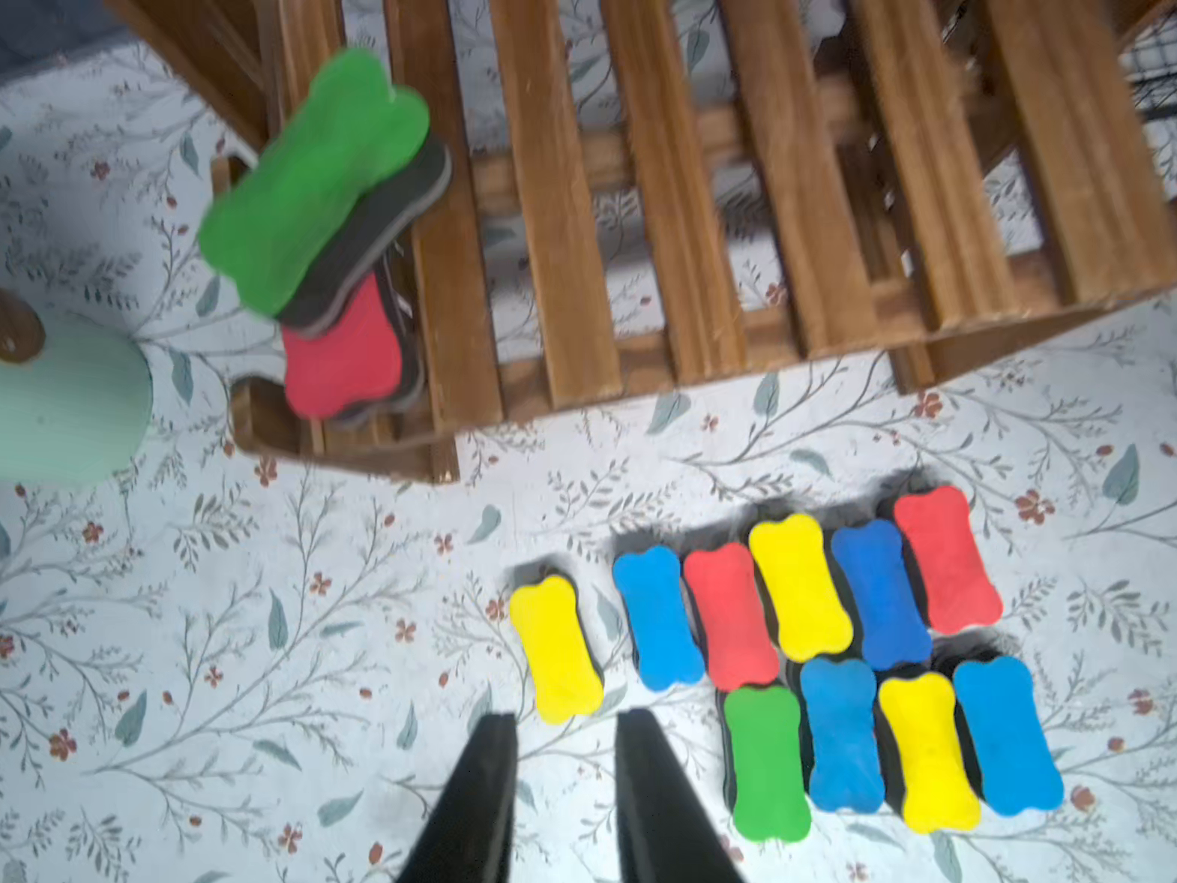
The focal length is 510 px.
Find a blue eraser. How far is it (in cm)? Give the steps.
Location: (646, 573)
Edges: (631, 626), (685, 612)
Size in pixels = sqrt((685 - 631)^2 + (626 - 612)^2) = 56 px
Physical size: about 3.0 cm
Distance from the camera = focal length * physical size / size in pixels = 510 * 3.0 / 56 = 27.3 cm
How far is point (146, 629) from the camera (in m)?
0.327
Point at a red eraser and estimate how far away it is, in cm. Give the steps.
Location: (931, 517)
Edges: (920, 570), (978, 550)
Size in pixels = sqrt((978 - 920)^2 + (570 - 550)^2) = 61 px
Physical size: about 3.2 cm
Distance from the camera = focal length * physical size / size in pixels = 510 * 3.2 / 61 = 26.8 cm
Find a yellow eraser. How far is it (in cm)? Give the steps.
Location: (541, 605)
Edges: (528, 657), (585, 641)
Size in pixels = sqrt((585 - 528)^2 + (657 - 641)^2) = 59 px
Physical size: about 3.3 cm
Distance from the camera = focal length * physical size / size in pixels = 510 * 3.3 / 59 = 28.5 cm
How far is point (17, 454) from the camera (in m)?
0.284
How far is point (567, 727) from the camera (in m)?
0.294
